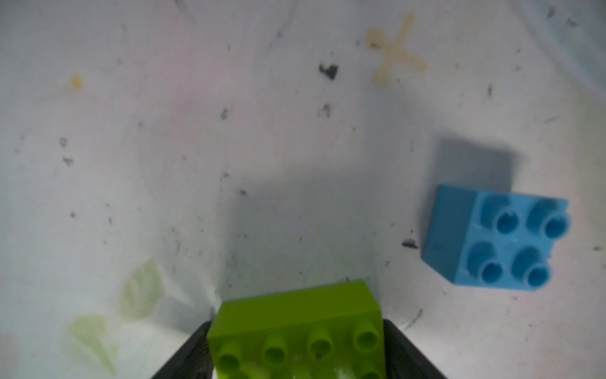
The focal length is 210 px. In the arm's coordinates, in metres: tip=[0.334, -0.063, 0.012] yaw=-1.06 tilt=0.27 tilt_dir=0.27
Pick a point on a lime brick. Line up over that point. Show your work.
Lime brick: at (288, 303)
Going straight down, the gripper lands at: (296, 323)
Offset right in the image ≈ -0.003 m
Offset up in the image ≈ 0.015 m
Image right, in the arm's axes = (cos(yaw), sin(yaw)) = (cos(-1.06), sin(-1.06)) = (0.489, -0.872)
Image up, in the arm's axes = (-sin(yaw), cos(yaw)) = (0.872, 0.489)
Move = offset right × image right + offset up × image up = -0.003 × (0.489, -0.872) + 0.015 × (0.872, 0.489) = (0.012, 0.010) m
New position = tip + move = (0.334, -0.063) + (0.012, 0.010) = (0.346, -0.053) m
Length of the move = √(0.012² + 0.010²) = 0.016 m
Lined up before moving (within 0.02 m)? 0.016 < 0.02, so yes
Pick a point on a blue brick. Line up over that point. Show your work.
Blue brick: at (495, 236)
Going straight down, the gripper lands at: (296, 323)
Offset right in the image ≈ 0.067 m
Offset up in the image ≈ 0.044 m
Image right, in the arm's axes = (cos(yaw), sin(yaw)) = (cos(-1.06), sin(-1.06)) = (0.489, -0.872)
Image up, in the arm's axes = (-sin(yaw), cos(yaw)) = (0.872, 0.489)
Move = offset right × image right + offset up × image up = 0.067 × (0.489, -0.872) + 0.044 × (0.872, 0.489) = (0.071, -0.037) m
New position = tip + move = (0.334, -0.063) + (0.071, -0.037) = (0.405, -0.100) m
Length of the move = √(0.071² + (-0.037)²) = 0.080 m
Lined up before moving (within 0.02 m)? 0.080 ≥ 0.02, so no
